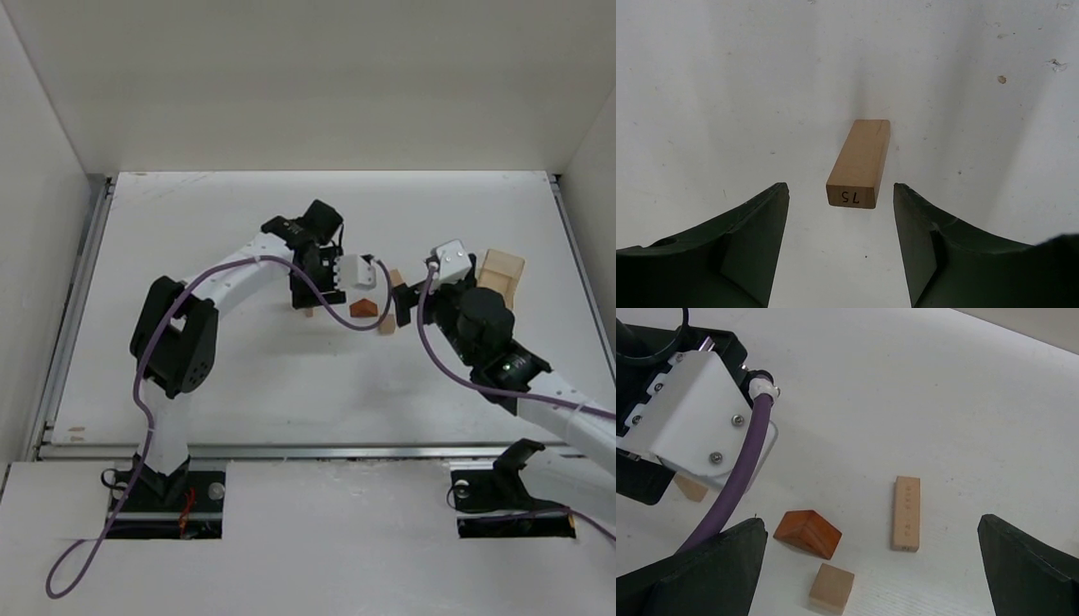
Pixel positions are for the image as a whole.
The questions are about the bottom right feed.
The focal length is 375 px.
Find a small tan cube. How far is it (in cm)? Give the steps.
Location: (832, 587)
Edges: (813, 582), (848, 596)
Apparent size = √((848 - 813)² + (596 - 582)²) = 38 px
Real size ≈ 3.2 cm
Distance from the camera = focal length · real size / apparent size = 375 · 3.2 / 38 = 31.6 cm
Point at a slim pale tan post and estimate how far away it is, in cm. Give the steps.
Location: (906, 513)
Edges: (893, 513), (920, 515)
Apparent size = √((920 - 893)² + (515 - 513)²) = 27 px
Real size ≈ 2.7 cm
Distance from the camera = focal length · real size / apparent size = 375 · 2.7 / 27 = 37.5 cm
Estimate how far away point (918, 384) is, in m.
0.472
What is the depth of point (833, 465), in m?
0.398
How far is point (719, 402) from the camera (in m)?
0.168
